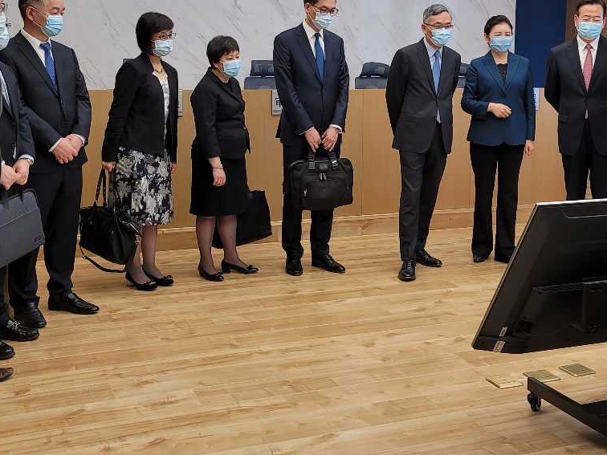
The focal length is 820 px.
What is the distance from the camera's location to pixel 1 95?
3164 millimetres

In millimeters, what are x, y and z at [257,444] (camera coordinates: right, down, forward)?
(-158, 739, 2814)

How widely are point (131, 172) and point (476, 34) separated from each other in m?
6.77

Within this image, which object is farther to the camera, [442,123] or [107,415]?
[442,123]

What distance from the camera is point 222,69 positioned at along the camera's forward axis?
16.0 ft

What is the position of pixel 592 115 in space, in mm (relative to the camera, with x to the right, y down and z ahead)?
(1865, -720, 5245)

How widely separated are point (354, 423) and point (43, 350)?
162 cm

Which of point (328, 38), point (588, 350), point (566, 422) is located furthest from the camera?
point (328, 38)

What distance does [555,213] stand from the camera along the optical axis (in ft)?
7.69

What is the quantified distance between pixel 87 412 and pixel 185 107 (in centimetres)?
316

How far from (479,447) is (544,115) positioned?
14.9 ft

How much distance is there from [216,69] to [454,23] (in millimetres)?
5946

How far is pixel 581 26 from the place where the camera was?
5.24 m

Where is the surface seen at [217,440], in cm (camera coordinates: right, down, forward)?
(-30, 73, 284)

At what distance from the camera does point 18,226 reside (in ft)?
11.7

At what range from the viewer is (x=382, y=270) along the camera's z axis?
5366 mm

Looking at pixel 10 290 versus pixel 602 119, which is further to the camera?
pixel 602 119

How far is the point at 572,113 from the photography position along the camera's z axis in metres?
5.30

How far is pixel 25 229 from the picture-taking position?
11.9 ft

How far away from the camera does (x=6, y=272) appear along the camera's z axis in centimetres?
397

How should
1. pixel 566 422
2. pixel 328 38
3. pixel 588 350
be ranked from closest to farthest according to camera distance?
pixel 566 422 < pixel 588 350 < pixel 328 38

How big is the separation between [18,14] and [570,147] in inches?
222

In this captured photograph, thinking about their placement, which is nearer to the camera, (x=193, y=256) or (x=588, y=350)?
(x=588, y=350)
